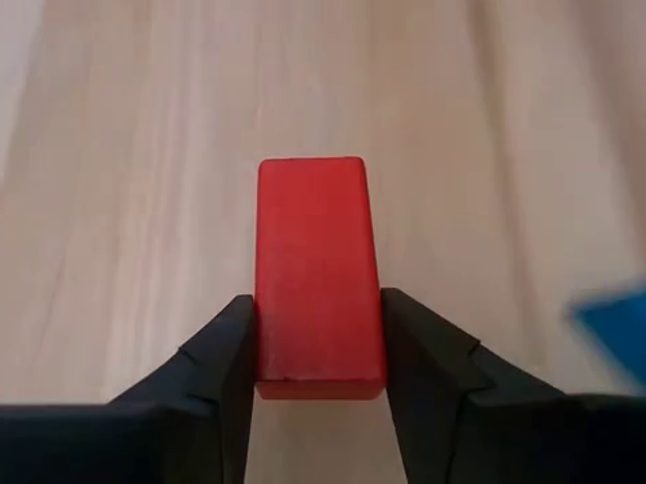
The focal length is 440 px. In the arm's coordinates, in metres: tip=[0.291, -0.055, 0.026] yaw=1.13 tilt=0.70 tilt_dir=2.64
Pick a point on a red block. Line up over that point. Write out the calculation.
Red block: at (318, 274)
Spot straight below the gripper: (306, 322)
Offset right in the picture: about 0.002 m
Offset up in the picture: about 0.008 m
Picture right, in the arm's axes = (cos(yaw), sin(yaw)) = (cos(1.13), sin(1.13)) = (0.427, 0.904)
Picture up, in the arm's axes = (-sin(yaw), cos(yaw)) = (-0.904, 0.427)
Move = offset right * picture right + offset up * picture up = 0.002 * (0.427, 0.904) + 0.008 * (-0.904, 0.427) = (-0.006, 0.005) m
Goal = tip + move = (0.291, -0.055) + (-0.006, 0.005) = (0.285, -0.050) m
Distance to move = sqrt((-0.006)^2 + 0.005^2) = 0.008 m
Lined up already (within 0.02 m)? 0.008 < 0.02, so yes
